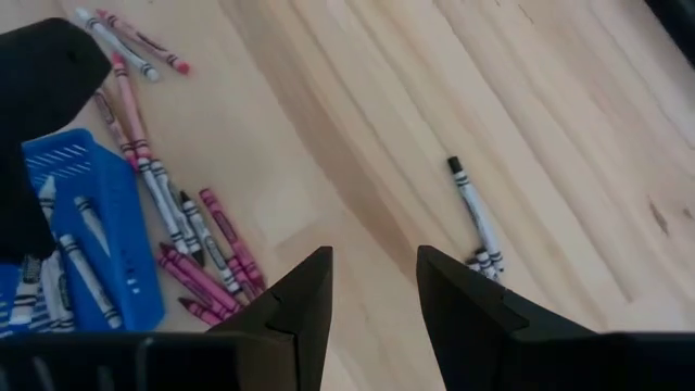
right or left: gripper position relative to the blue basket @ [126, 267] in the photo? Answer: right
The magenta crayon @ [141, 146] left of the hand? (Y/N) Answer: Y
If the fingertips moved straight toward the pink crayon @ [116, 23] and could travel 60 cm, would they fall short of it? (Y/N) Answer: N
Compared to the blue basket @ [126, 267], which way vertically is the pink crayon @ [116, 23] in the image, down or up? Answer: up
